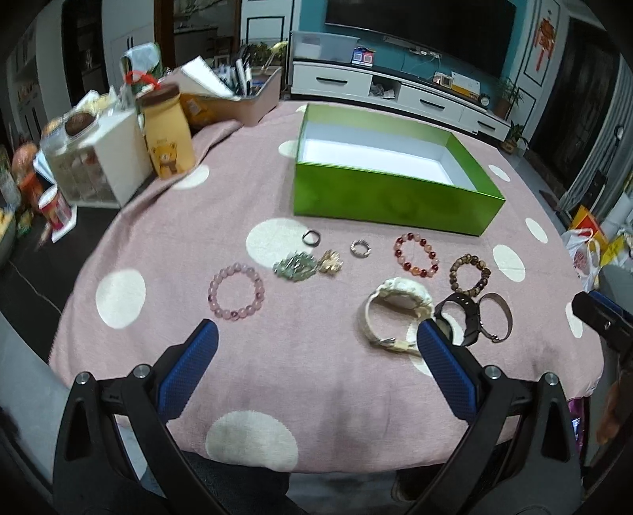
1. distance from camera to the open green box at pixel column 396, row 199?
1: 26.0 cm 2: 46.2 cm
1
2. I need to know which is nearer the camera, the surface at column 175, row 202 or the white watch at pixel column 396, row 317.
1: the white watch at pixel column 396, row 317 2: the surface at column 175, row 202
1
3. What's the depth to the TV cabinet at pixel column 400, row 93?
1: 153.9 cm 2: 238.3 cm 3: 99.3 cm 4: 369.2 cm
1
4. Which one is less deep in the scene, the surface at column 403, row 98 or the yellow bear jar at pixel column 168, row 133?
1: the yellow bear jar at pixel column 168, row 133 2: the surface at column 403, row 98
1
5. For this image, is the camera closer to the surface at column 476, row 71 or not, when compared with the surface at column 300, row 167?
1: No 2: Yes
1
